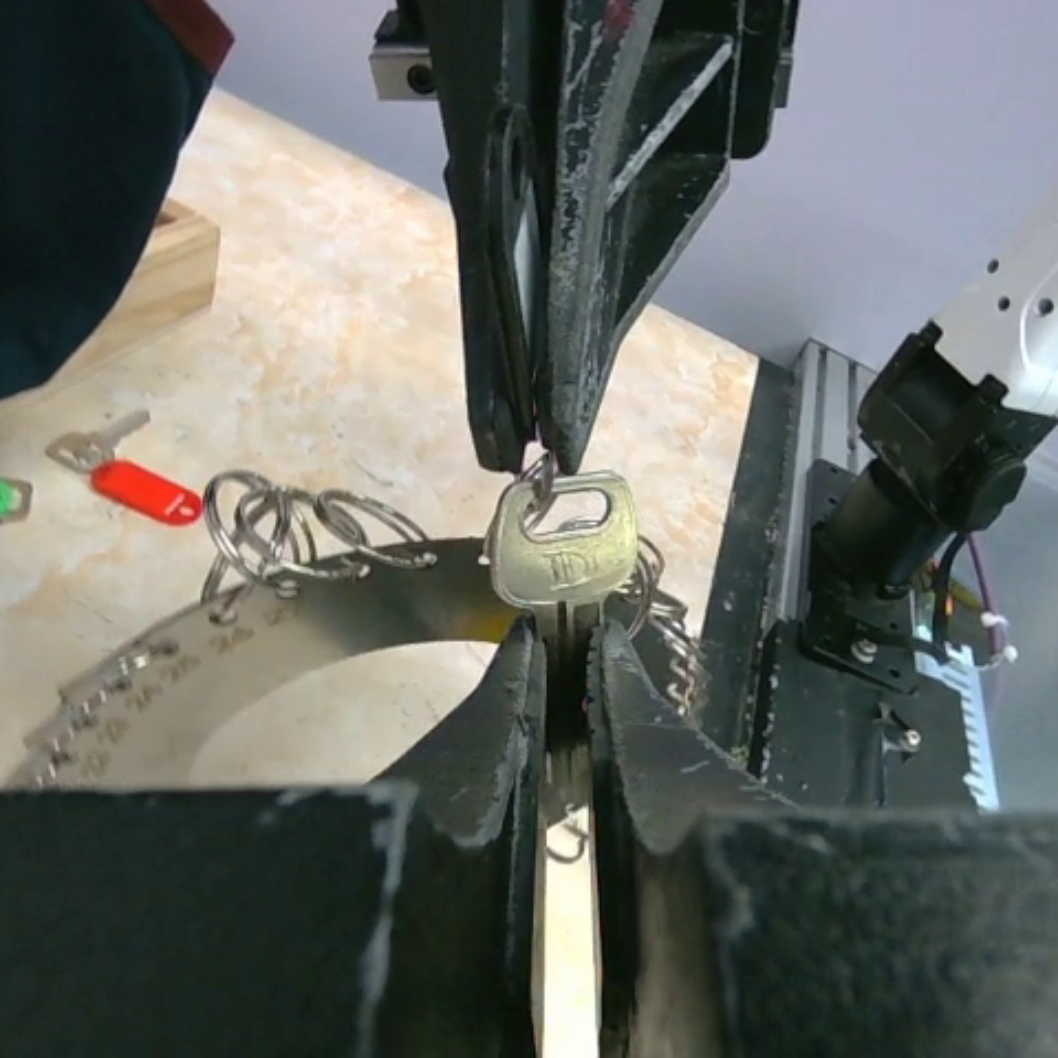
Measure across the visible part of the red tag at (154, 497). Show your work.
Real size ≈ 4.6 cm
Opposite edges: (98, 469), (194, 517)
Size in pixels = √((194 − 98)² + (517 − 469)²) = 107 px
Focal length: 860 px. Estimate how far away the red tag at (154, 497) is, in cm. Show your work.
Distance = focal length × real size ÷ size in pixels = 860 × 4.6 ÷ 107 = 37.0 cm
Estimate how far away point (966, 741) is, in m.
0.454
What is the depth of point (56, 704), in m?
0.297
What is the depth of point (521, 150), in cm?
10.9
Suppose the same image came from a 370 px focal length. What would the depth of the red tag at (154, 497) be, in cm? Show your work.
Distance = focal length × real size ÷ size in pixels = 370 × 4.6 ÷ 107 = 15.9 cm
